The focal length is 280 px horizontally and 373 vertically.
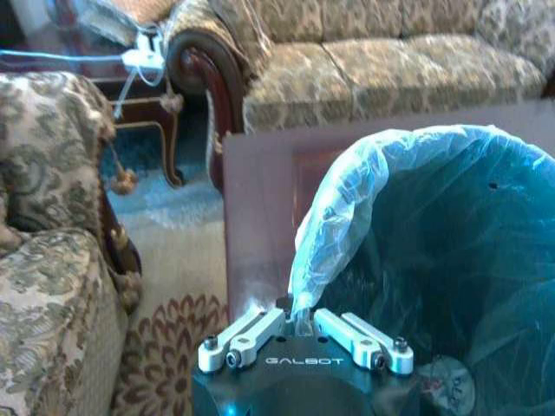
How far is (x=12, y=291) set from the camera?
632 mm

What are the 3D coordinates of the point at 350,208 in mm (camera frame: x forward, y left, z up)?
(173, -43, 1)

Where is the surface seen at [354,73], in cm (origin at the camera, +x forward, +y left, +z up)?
(143.4, -37.3, 52.3)

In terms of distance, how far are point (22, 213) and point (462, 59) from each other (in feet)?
6.586

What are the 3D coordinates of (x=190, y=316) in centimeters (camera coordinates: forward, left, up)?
(113.4, 36.6, -32.3)

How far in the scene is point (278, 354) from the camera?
0.130 meters

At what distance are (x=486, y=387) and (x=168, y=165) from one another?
152.8 cm

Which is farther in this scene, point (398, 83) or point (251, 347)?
point (398, 83)

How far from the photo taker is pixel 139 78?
4.173ft

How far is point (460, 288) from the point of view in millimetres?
269

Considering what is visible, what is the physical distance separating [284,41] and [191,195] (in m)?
0.901

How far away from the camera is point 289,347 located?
136 mm

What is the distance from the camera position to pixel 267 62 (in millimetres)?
1469

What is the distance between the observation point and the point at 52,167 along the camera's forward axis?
0.754 metres

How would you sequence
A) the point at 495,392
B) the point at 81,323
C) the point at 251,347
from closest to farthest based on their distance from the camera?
the point at 251,347
the point at 495,392
the point at 81,323

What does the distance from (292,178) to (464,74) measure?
48.38 inches

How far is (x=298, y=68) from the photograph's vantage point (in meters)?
1.443

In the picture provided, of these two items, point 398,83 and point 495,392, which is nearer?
point 495,392

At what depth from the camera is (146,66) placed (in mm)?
1284

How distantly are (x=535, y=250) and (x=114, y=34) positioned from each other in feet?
5.898

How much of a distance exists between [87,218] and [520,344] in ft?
3.132

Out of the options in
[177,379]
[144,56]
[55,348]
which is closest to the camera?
[55,348]

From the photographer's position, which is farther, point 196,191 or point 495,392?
point 196,191
